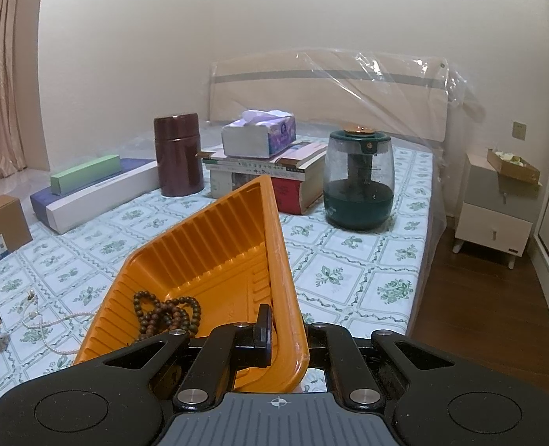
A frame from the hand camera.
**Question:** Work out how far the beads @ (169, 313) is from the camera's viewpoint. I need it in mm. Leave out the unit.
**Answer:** 276

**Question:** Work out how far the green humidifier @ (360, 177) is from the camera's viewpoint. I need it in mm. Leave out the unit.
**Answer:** 442

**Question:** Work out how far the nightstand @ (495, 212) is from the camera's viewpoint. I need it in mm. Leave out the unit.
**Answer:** 1091

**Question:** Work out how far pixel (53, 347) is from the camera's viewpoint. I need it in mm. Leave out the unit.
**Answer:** 239

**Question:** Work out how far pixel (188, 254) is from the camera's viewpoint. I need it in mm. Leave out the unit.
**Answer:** 334

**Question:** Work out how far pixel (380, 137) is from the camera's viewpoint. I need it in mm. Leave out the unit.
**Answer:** 420

